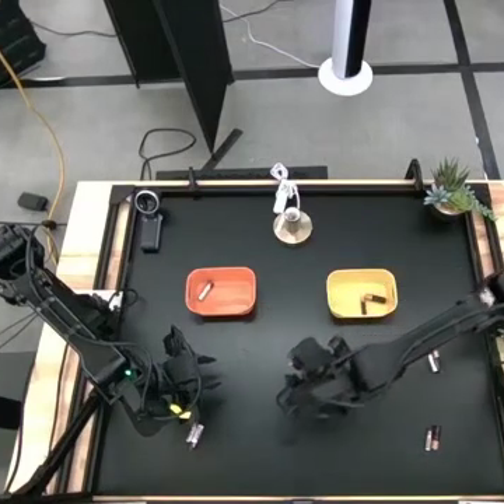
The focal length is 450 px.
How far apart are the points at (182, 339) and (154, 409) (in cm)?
17.0
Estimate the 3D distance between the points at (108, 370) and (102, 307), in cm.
21.9
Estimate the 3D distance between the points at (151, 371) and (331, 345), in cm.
33.9
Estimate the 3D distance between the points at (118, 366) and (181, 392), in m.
0.155
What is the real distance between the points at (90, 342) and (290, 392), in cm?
35.1
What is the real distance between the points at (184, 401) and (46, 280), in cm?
34.0
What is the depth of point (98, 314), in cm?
89.8
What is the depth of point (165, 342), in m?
0.899
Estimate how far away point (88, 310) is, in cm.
88.8
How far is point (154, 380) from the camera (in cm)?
81.2
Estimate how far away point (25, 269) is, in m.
0.734
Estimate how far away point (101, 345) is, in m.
0.734
